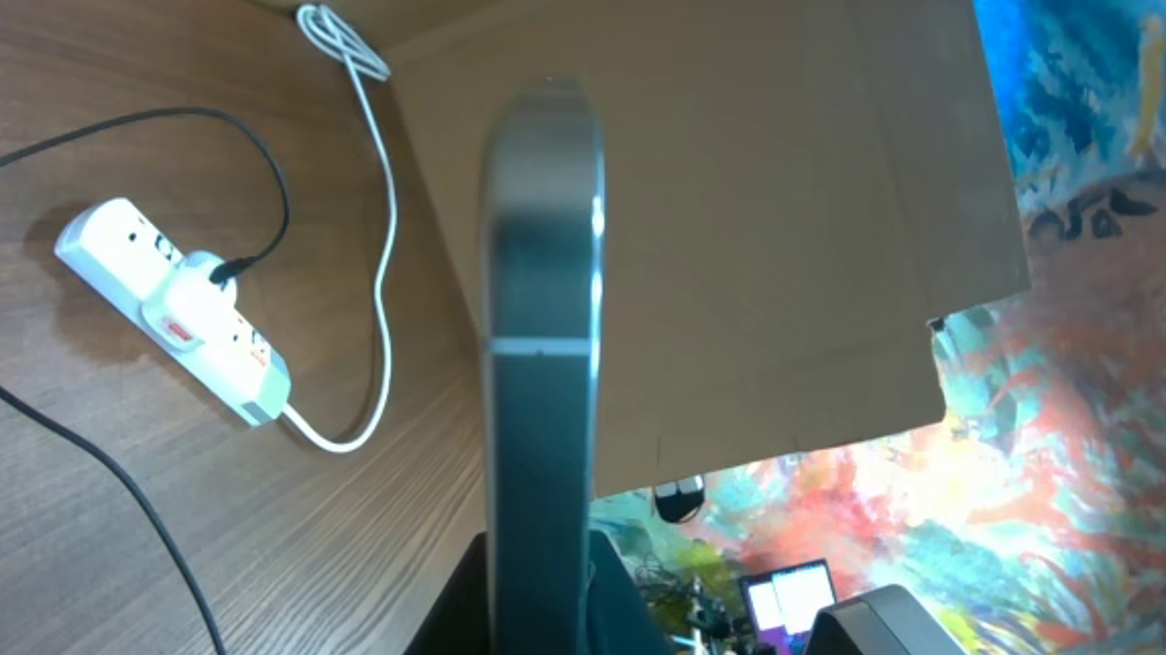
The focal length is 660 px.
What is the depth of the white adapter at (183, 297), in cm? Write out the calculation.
Real size: about 20.4 cm
Edges: (85, 212), (289, 389)
Apparent size = sqrt((289 - 85)^2 + (389 - 212)^2) = 270 px
Distance = focal length * real size / apparent size = 660 * 20.4 / 270 = 49.9 cm
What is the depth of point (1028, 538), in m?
2.308
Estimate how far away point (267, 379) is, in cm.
54.7
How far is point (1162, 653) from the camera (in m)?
2.334
